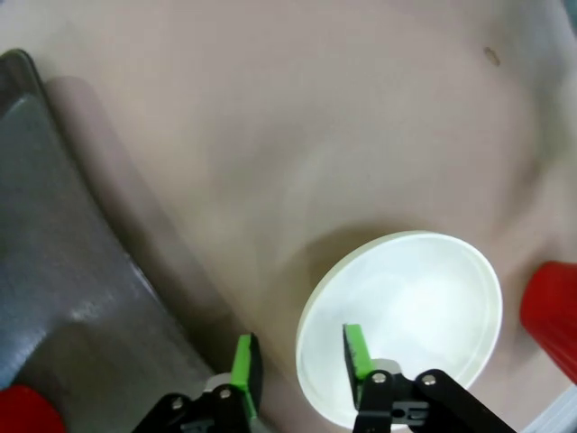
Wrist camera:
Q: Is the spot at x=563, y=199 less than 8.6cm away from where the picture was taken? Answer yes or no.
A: no
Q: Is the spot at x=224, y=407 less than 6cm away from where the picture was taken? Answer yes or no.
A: no
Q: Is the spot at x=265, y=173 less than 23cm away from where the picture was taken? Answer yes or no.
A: yes
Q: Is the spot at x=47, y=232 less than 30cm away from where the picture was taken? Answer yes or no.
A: yes
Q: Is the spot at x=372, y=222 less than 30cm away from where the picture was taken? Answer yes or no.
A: yes
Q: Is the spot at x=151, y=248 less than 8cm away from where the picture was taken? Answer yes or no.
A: no
